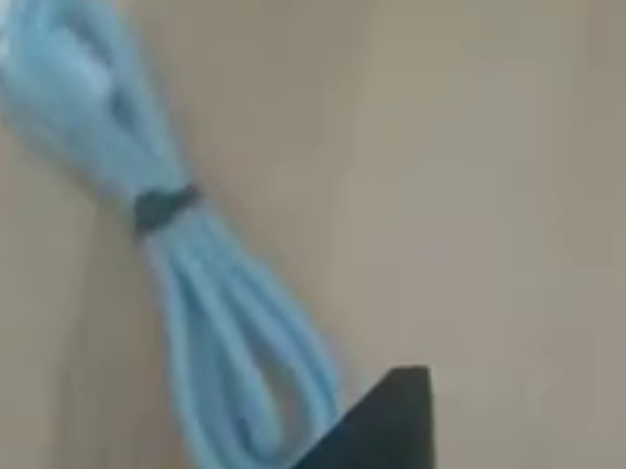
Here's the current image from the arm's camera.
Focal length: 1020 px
Input: In three-dimensional space, how far apart are the point at column 328, row 288 and the point at column 234, row 215?
a: 2.4cm
b: 1.1cm
Output: a
Input: What's the distance from my viewpoint to the point at column 77, row 143?
a: 20.2cm
b: 31.8cm
Output: a
Input: How far from the camera would you say the point at column 580, row 17 is?
a: 42.7cm
b: 22.2cm
Output: b
Input: what is distance of the point at column 366, row 158 to the camera
a: 12.3cm
b: 7.0cm
c: 37.6cm
d: 21.5cm
Output: d
Input: What's the distance from my viewpoint to the point at column 180, row 29?
a: 85.1cm
b: 22.0cm
c: 43.3cm
d: 167.6cm
Output: b
Input: please estimate depth for the point at column 313, row 426
a: 19.5cm
b: 13.4cm
Output: a
Input: If I drew a straight line from the point at column 366, row 158 to the point at column 77, row 143, how long would it be?
a: 5.7cm
b: 11.3cm
Output: a
